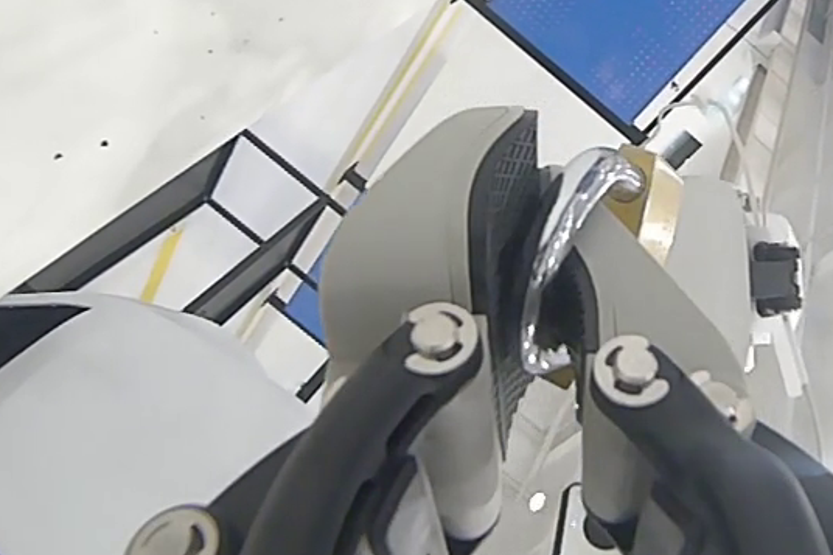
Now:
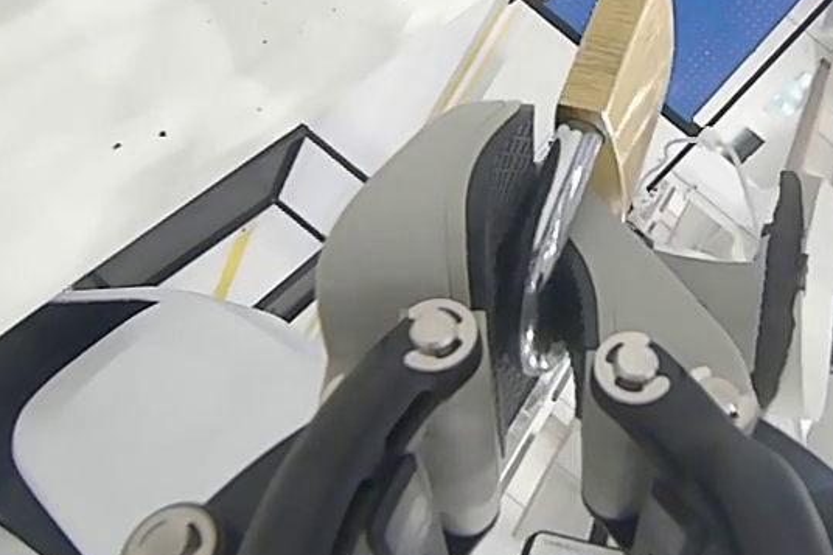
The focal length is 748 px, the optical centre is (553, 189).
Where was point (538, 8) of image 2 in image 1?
[481, 9]
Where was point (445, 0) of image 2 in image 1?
[398, 6]
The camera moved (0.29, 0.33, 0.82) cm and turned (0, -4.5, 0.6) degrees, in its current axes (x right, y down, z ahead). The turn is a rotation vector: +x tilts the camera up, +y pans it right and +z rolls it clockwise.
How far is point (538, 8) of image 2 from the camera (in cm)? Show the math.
In image 1: (481, 9)
Lens distortion: small
With the camera's turn undone = (481, 9) rotated by (0, 4.5, -0.6) degrees = (538, 10)
Parallax in y = 10 − 8 = 2 px, too small to triangulate
Depth by eye ≈ 403.4 cm
